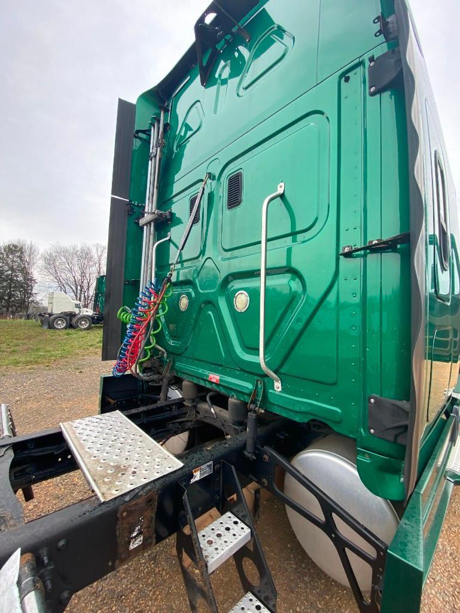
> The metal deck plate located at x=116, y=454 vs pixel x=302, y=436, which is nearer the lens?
the metal deck plate located at x=116, y=454
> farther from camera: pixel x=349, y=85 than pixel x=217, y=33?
no
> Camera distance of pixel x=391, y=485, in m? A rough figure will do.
about 2.2 m
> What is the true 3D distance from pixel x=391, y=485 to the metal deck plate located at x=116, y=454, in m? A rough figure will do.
about 1.9 m
